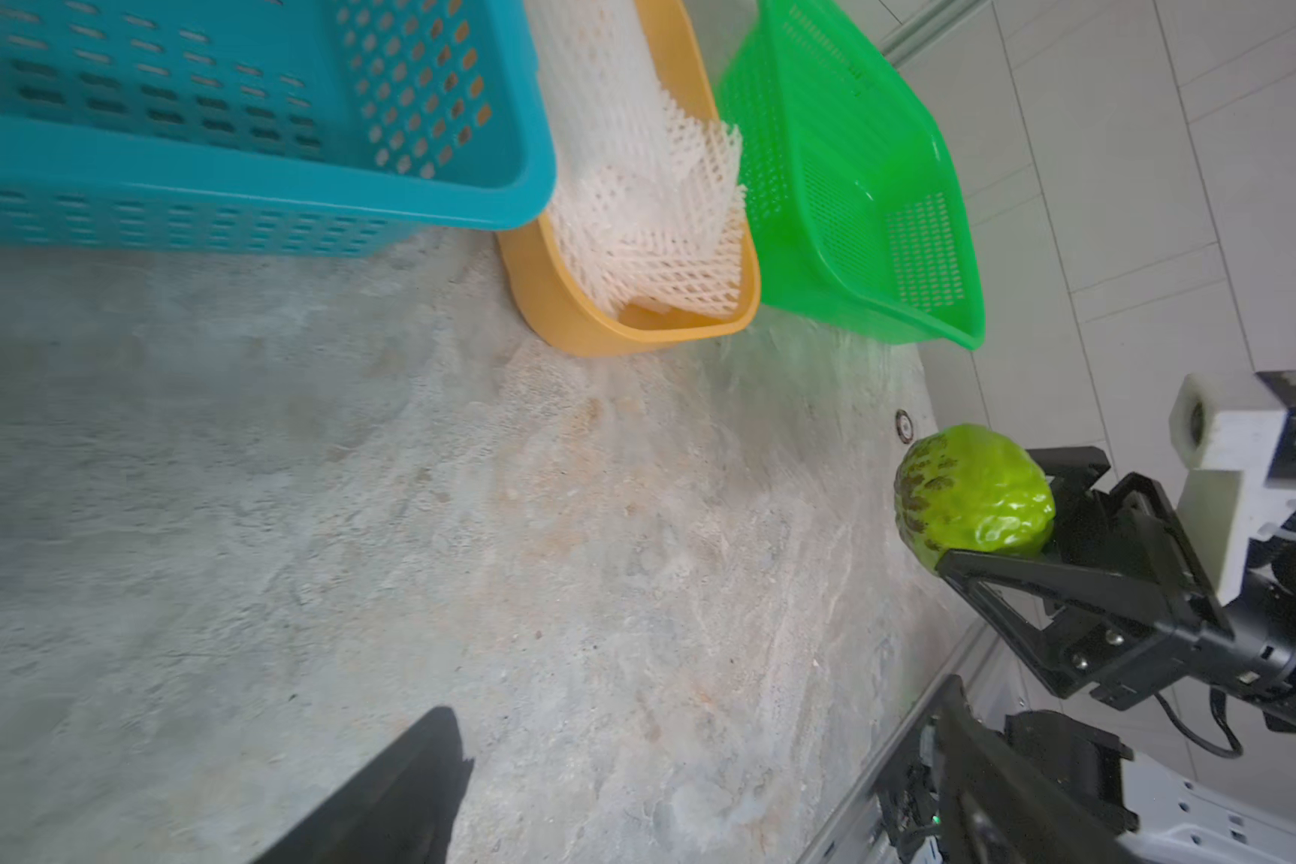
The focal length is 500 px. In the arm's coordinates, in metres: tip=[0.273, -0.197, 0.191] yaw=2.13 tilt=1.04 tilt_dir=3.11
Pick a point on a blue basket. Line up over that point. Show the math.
Blue basket: at (248, 107)
Spot straight below the gripper: (419, 665)
Offset right in the picture ≈ -0.102 m
Offset up in the picture ≈ 0.210 m
Picture right, in the arm's axes = (cos(yaw), sin(yaw)) = (cos(2.13), sin(2.13)) = (-0.531, 0.848)
Picture up, in the arm's axes = (-sin(yaw), cos(yaw)) = (-0.848, -0.531)
Move = offset right * picture right + offset up * picture up = -0.102 * (-0.531, 0.848) + 0.210 * (-0.848, -0.531) = (-0.124, -0.198) m
New position = tip + move = (0.273, -0.197) + (-0.124, -0.198) = (0.149, -0.395) m
Distance to move = sqrt((-0.124)^2 + (-0.198)^2) = 0.234 m
Lined up already (within 0.02 m)? 0.234 >= 0.02, so no
